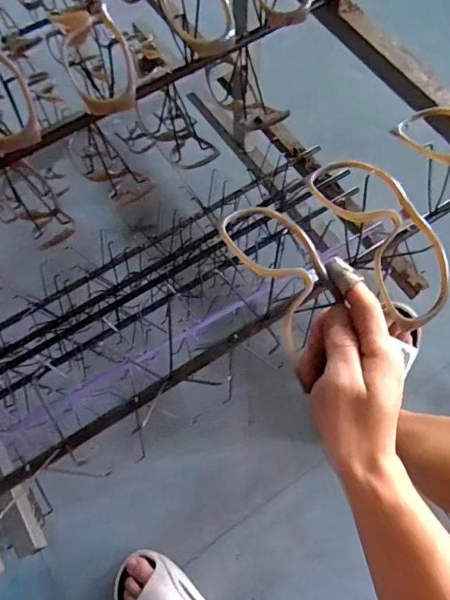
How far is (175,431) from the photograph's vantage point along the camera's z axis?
76.8 cm

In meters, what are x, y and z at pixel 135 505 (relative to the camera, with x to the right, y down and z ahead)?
(-0.146, 0.335, 0.729)

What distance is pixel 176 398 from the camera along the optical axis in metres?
0.773

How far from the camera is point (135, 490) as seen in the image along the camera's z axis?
73.5 centimetres

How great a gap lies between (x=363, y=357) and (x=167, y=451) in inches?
21.94

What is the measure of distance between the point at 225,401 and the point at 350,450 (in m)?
0.505

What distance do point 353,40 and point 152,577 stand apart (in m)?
0.742

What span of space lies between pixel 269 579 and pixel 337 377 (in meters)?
0.563

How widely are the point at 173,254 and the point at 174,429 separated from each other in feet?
1.013

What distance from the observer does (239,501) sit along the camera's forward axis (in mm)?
742

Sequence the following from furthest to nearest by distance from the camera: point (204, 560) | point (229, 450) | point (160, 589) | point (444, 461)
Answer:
point (229, 450) > point (204, 560) > point (160, 589) > point (444, 461)

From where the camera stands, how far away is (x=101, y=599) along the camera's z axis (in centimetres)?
67.1

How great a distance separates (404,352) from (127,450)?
47.3 cm

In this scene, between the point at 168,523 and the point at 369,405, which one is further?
the point at 168,523

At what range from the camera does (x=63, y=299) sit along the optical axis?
60.9cm

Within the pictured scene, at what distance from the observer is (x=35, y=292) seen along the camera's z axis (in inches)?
23.88

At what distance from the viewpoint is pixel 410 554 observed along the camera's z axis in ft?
0.909

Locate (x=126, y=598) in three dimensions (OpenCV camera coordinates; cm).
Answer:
(-14.0, 42.4, 63.3)

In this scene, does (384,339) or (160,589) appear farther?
(160,589)

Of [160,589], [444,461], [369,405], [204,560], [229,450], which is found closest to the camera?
[369,405]

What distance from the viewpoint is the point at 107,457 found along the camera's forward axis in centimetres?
72.8

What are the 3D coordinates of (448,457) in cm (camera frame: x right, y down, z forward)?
(22.7, 16.0, 45.2)

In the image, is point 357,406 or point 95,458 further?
point 95,458
